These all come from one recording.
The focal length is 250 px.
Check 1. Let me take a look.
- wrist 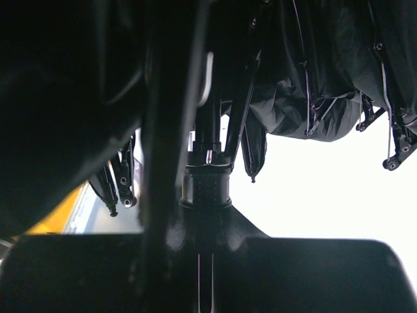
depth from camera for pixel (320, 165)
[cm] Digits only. 56.9
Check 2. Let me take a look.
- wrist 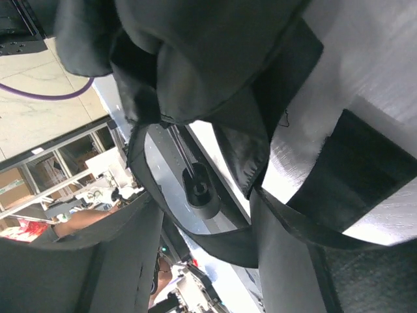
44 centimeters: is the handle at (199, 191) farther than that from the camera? no
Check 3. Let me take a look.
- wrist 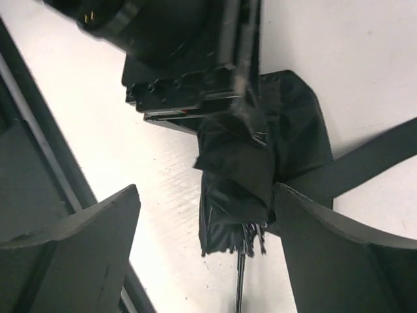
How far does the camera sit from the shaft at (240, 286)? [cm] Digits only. 26.1
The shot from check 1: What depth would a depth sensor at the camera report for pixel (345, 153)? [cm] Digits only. 56.0
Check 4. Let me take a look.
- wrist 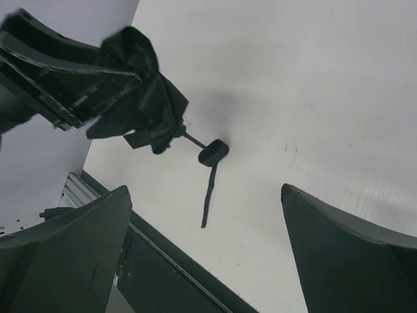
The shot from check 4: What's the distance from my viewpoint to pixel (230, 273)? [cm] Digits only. 39.6
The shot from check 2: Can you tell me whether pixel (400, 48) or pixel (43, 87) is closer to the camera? pixel (400, 48)
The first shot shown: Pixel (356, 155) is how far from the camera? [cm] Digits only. 54.2
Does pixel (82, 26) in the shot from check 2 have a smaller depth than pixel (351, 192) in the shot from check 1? yes
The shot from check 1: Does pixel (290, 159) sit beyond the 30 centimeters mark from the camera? yes
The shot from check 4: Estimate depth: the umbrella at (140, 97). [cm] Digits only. 27.5
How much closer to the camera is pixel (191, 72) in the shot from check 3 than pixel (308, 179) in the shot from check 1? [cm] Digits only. 43.3
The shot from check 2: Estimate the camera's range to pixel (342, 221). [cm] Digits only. 12.8
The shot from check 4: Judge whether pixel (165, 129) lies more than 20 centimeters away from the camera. yes
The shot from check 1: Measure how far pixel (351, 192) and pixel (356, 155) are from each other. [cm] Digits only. 9.1
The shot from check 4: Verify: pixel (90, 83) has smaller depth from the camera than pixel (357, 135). yes
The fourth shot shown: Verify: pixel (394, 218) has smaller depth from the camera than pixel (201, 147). yes
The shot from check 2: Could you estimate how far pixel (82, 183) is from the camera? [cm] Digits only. 279.5
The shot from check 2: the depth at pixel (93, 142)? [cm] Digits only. 286.3
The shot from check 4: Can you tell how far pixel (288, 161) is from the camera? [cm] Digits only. 37.1
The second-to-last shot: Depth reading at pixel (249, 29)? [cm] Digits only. 13.5
